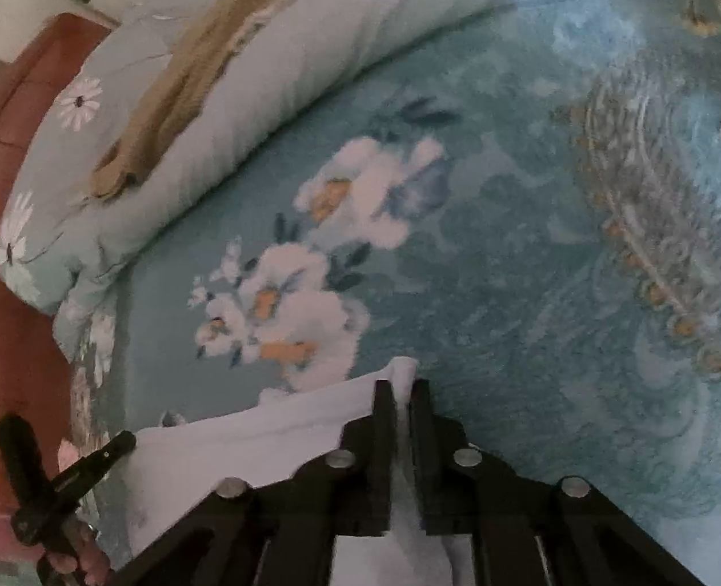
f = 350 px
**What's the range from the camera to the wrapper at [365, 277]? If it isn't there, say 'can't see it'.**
can't see it

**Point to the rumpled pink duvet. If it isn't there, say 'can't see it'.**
can't see it

**Where in the image can you see a tan garment? If it isn't there, say 'can't see it'.**
[199, 73]

